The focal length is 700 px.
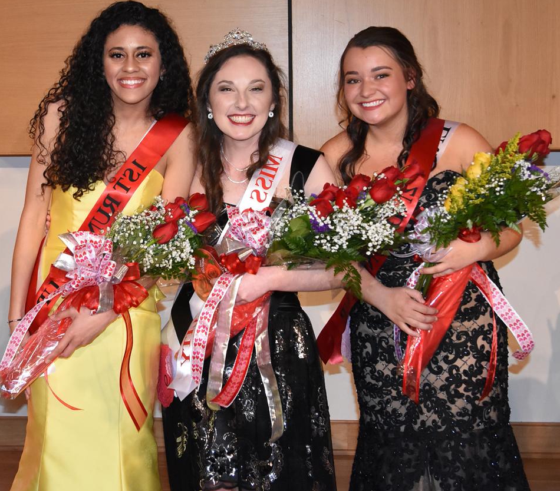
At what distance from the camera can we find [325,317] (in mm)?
3261

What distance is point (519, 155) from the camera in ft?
5.37

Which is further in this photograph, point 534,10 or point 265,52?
point 534,10

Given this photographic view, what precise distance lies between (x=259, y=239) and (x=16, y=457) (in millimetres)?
2175

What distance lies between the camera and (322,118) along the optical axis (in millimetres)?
2918

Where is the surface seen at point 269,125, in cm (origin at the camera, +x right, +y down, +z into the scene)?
(-3, -35, 202)

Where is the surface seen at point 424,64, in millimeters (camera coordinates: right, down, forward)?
(584, -734, 2830)

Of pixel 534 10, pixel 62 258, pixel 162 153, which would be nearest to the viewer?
pixel 62 258

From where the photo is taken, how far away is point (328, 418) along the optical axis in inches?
72.3

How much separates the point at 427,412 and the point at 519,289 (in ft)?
5.17

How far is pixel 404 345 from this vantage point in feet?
6.10

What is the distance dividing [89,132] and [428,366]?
115cm

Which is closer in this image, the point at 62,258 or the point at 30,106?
the point at 62,258

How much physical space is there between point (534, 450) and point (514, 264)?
86cm

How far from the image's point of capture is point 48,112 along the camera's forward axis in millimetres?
2070

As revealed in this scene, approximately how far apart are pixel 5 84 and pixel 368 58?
173 centimetres

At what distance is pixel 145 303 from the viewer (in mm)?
1889

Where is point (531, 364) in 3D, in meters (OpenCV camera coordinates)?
(1.15, 0.55, 3.21)

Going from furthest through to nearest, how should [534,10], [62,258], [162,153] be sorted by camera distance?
[534,10], [162,153], [62,258]

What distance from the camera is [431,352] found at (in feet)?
5.93

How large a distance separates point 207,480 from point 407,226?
0.83 meters

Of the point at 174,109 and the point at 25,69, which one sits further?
the point at 25,69

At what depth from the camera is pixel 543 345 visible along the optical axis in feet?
10.5
